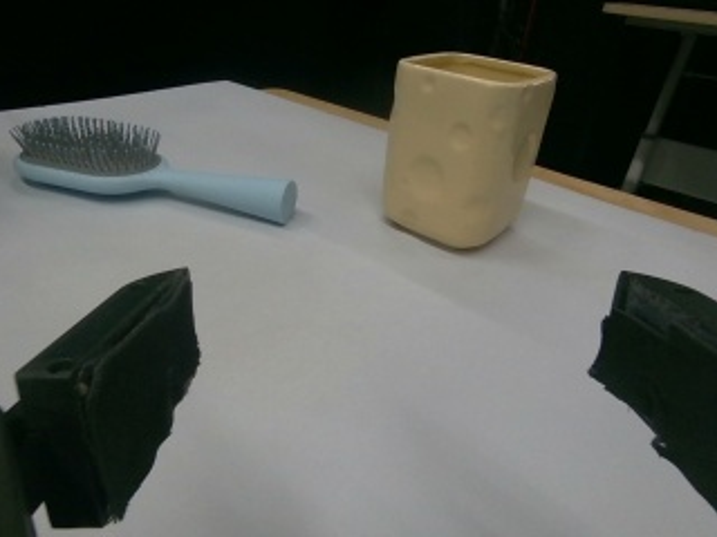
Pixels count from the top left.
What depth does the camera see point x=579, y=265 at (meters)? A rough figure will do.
From where the picture was taken, point x=579, y=265 is about 0.33 m away.
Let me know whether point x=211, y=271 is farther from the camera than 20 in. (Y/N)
N
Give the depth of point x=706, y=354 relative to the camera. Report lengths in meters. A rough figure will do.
The range from the camera to point x=706, y=354 is 0.06 m.
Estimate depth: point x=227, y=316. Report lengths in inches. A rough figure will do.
Point x=227, y=316 sits 10 in from the camera.
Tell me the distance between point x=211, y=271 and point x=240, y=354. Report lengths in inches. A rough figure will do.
In the real scene, point x=211, y=271 and point x=240, y=354 are separated by 3 in, point to point.
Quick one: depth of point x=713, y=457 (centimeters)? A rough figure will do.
Seen from the camera, point x=713, y=457 lies at a depth of 6 cm.
